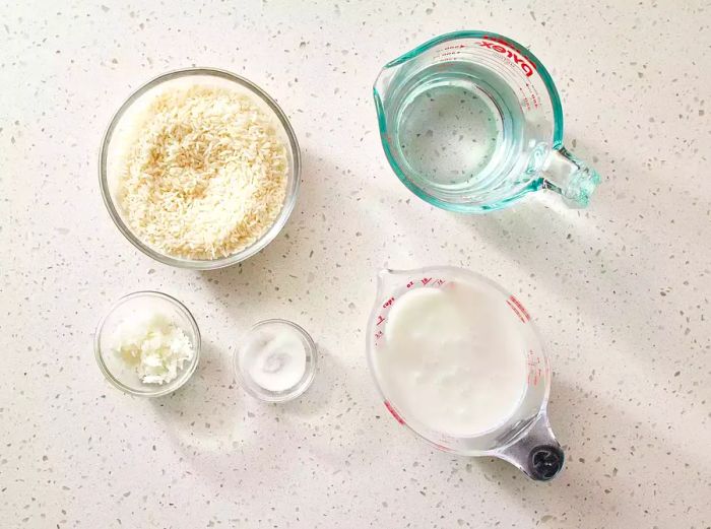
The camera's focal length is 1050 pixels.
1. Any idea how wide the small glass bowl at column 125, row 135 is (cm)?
It's about 14.8 cm across.
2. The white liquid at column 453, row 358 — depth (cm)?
Approximately 78.1 cm.
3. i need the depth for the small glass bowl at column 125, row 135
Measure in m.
I'd say 0.773 m.
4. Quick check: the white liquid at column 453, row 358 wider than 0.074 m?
Yes
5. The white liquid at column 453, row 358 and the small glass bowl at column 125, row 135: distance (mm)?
That's roughly 294 mm.
